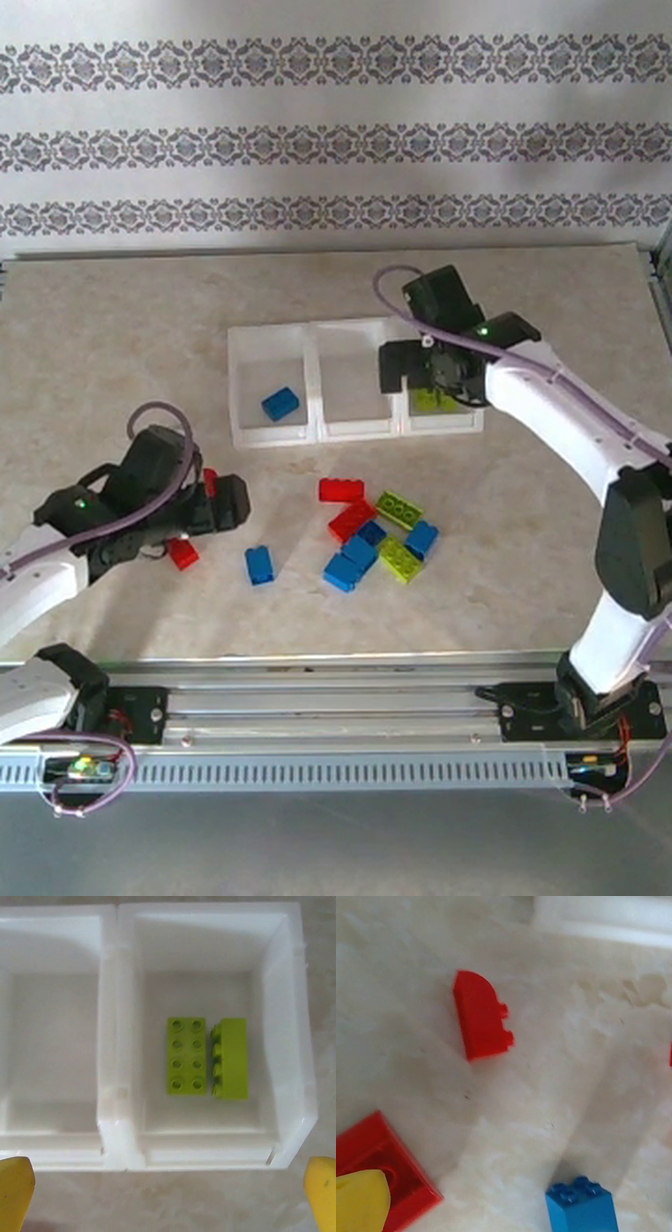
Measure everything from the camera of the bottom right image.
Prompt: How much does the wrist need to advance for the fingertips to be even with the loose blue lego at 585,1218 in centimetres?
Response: That'd be 5.5cm.

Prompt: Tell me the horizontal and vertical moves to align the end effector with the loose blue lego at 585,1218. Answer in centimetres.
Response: 2.9cm right and 8.0cm down, roughly.

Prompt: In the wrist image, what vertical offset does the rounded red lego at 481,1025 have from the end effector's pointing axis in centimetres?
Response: Go 2.1cm up.

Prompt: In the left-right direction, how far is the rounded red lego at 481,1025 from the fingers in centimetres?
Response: Close to 2.8cm left.

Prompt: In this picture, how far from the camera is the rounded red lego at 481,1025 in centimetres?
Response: Around 16.8cm.

